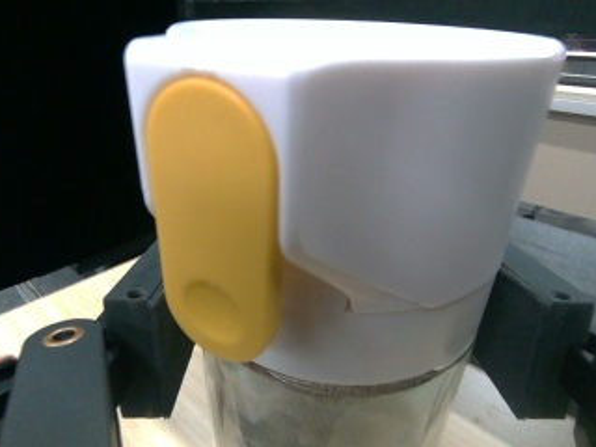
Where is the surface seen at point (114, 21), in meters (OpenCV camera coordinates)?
(-0.556, -0.613, 1.212)

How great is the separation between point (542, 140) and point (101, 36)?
155.6cm

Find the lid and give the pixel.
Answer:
(345, 140)

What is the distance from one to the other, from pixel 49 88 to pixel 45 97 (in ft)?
0.093

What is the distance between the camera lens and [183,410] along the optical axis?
397mm

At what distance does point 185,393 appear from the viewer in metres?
0.414

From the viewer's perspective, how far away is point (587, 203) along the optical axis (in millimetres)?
1479

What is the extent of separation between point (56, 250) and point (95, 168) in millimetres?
290

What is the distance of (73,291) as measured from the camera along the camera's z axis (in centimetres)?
55.9

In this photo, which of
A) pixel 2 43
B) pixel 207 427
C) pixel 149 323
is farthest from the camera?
pixel 2 43

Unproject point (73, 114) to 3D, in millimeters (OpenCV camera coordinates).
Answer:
(-672, -327, 1197)

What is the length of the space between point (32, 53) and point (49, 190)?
0.387m

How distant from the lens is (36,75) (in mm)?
1099

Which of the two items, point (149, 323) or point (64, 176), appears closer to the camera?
point (149, 323)

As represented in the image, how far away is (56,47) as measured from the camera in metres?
1.118

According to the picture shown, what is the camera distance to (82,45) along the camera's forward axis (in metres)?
1.162

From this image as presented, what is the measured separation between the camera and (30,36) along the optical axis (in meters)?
1.067

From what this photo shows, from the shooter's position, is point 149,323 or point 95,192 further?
point 95,192
